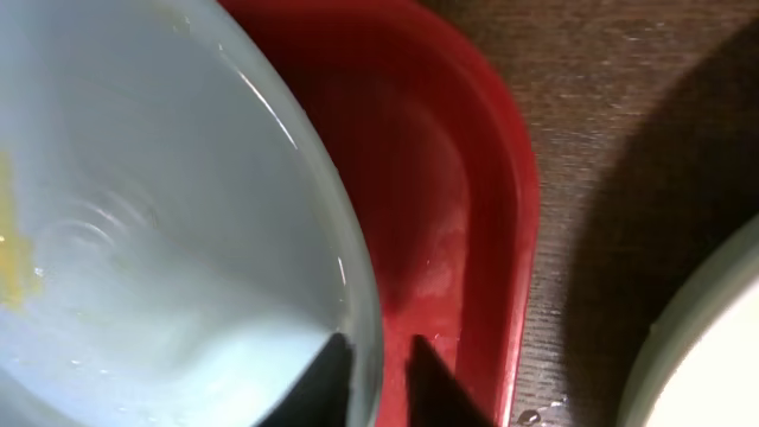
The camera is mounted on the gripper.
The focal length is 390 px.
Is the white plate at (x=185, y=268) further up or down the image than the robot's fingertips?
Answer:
up
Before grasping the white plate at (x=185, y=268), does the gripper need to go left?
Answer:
yes
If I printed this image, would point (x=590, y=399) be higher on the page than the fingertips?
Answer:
no
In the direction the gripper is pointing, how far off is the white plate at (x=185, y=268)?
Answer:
around 2.2 centimeters
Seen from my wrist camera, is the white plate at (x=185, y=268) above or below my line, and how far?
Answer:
1.0 centimeters up
